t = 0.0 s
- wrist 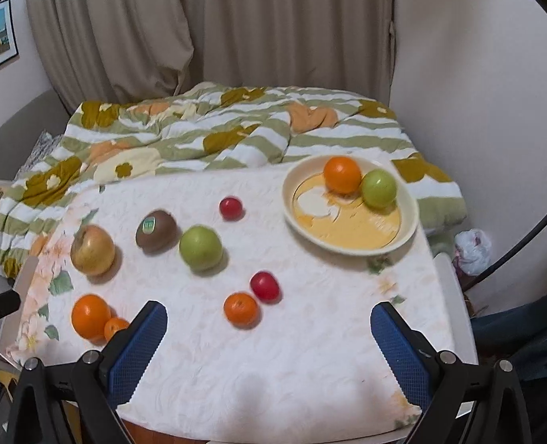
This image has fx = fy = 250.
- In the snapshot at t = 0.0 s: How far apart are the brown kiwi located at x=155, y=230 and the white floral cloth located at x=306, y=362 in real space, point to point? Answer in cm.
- 23.9 centimetres
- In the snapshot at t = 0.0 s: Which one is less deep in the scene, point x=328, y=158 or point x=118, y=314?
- Point x=118, y=314
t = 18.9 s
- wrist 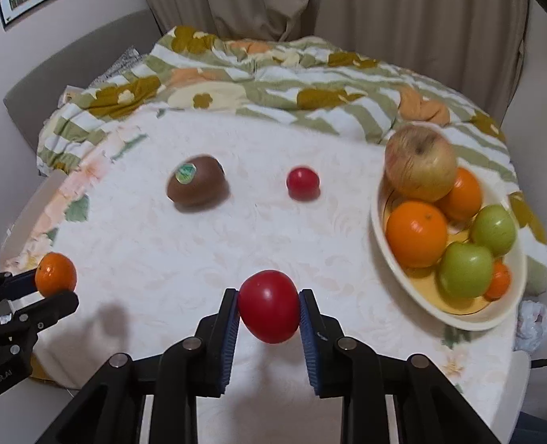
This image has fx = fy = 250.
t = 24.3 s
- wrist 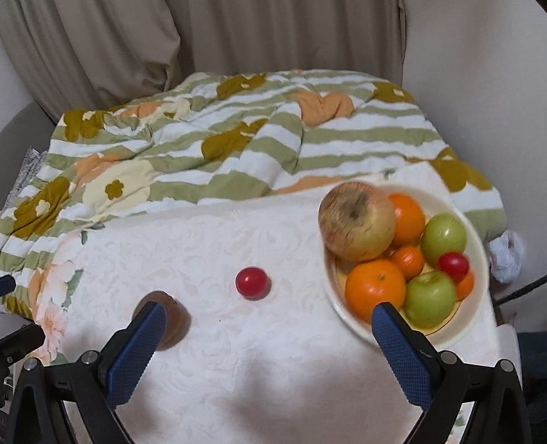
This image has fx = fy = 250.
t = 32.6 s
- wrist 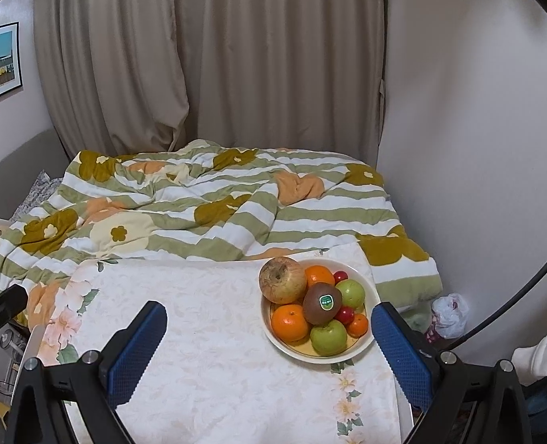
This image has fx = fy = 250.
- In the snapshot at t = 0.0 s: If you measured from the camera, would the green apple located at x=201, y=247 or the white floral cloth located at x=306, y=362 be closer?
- The white floral cloth
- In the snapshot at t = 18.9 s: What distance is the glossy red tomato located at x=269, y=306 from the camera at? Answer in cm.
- 10.2 centimetres
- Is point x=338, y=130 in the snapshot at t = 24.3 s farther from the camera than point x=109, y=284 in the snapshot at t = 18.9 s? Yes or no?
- Yes
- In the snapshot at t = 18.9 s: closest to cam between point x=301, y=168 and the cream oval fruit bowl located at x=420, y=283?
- The cream oval fruit bowl located at x=420, y=283
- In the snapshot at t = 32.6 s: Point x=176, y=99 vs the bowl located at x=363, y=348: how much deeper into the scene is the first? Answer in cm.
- 84.5 centimetres
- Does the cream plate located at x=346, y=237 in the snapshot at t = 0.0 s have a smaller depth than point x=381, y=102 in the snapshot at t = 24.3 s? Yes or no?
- Yes
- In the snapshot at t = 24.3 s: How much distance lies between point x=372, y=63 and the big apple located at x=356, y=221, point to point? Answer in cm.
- 136.0 centimetres
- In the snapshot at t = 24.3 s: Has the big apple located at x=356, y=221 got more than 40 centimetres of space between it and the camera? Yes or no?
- No
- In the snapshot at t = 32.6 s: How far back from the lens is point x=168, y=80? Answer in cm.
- 106.8 centimetres
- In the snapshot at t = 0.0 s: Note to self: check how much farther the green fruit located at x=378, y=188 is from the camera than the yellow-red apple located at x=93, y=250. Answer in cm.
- 6.0 centimetres
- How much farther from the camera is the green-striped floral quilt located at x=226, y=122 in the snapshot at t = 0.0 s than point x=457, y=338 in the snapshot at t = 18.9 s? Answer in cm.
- 75.9 centimetres
